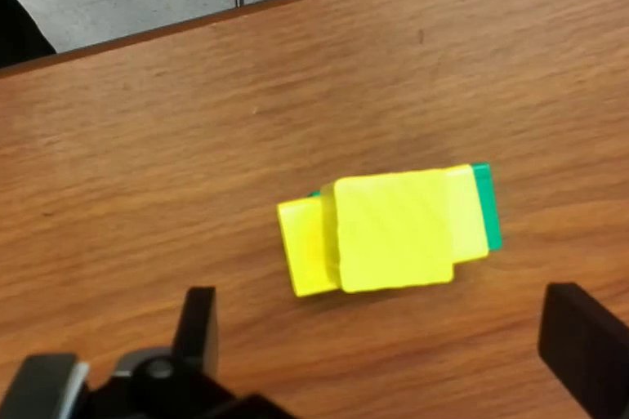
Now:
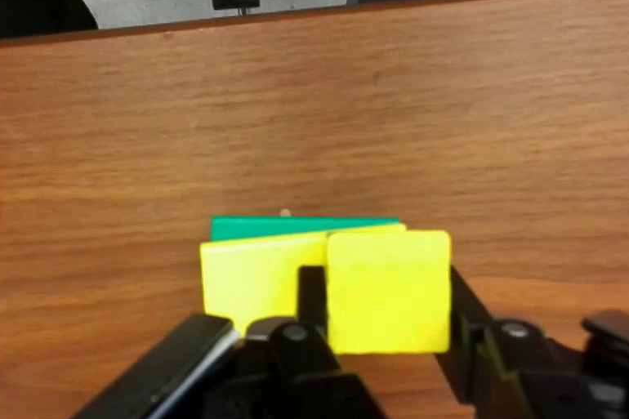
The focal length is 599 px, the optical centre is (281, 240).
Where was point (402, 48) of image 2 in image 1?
[441, 4]
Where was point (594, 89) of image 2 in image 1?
[623, 14]
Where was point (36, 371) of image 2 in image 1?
hidden
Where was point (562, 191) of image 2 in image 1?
[610, 114]
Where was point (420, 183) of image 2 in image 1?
[479, 129]
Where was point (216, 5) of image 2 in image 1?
out of view
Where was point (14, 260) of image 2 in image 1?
[100, 275]
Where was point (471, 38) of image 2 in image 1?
out of view
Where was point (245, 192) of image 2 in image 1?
[316, 167]
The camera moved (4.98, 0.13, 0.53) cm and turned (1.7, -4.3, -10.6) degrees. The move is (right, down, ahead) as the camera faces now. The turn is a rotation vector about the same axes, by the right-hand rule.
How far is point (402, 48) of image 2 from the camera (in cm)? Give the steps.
Same point in image 1: (441, 4)
Lens distortion: small
Corrected for the turn = (441, 4) rotated by (-1.7, 4.3, 10.6) degrees = (528, 56)
Parallax in x = 528 - 402 = 126 px
Pixels from centre = 528 - 281 = 247 px
Depth = (focal length × move right - pixels from centre × move ahead) / parallax = (599 × 4.98 - 247 × 0.53) / 126 = (2983.02 - 130.91) / 126 = 2852.11 / 126 = 22.6 cm
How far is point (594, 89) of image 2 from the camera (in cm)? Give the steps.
Same point in image 1: (623, 14)
Lens distortion: small
Corrected for the turn = (623, 14) rotated by (-1.7, 4.3, 10.6) degrees = (718, 97)
Parallax in x = 718 - 594 = 124 px
Pixels from centre = 718 - 281 = 437 px
Depth = (focal length × move right - pixels from centre × move ahead) / parallax = (599 × 4.98 - 437 × 0.53) / 124 = (2983.02 - 231.61) / 124 = 2751.41 / 124 = 22.2 cm
